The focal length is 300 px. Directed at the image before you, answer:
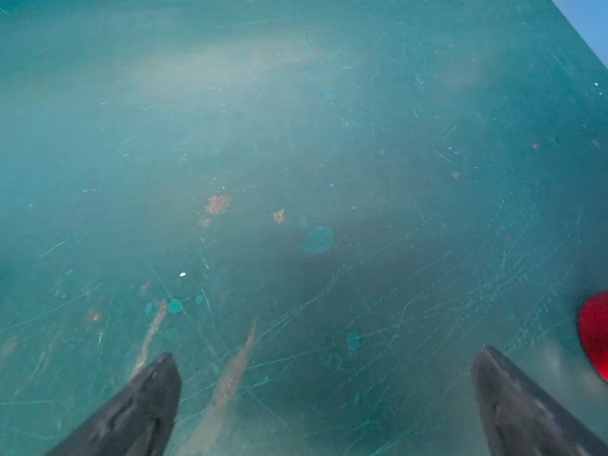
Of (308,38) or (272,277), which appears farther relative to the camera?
(308,38)

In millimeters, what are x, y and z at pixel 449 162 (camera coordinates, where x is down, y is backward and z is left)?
(-40, -187, -95)

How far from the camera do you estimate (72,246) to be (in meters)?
0.194

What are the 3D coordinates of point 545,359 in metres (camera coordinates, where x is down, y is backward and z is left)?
(0.058, -0.143, -0.115)

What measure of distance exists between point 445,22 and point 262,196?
0.214m

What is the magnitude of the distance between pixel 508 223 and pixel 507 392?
12.3cm

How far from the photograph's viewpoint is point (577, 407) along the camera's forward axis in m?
0.134

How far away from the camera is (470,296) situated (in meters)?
0.157

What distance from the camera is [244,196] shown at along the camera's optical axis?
19.4cm

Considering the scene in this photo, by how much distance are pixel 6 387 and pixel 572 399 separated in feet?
0.883

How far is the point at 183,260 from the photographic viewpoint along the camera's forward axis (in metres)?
0.183

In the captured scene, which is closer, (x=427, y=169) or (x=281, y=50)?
(x=427, y=169)

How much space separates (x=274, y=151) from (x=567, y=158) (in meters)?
0.191

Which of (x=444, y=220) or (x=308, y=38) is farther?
(x=308, y=38)

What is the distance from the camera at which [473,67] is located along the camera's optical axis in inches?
8.51

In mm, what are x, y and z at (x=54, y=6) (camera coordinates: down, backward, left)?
(-209, -297, 251)

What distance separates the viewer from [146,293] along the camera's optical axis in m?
0.178

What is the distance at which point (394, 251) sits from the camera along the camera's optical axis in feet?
0.558

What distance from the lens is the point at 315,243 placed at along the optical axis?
17.7 cm

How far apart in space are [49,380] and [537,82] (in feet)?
1.142

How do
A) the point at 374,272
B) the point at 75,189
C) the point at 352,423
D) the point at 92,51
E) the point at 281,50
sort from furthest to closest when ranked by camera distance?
the point at 92,51 > the point at 281,50 > the point at 75,189 > the point at 374,272 > the point at 352,423

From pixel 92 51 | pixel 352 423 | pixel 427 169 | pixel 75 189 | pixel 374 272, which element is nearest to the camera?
pixel 352 423

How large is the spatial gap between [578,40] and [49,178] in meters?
0.413
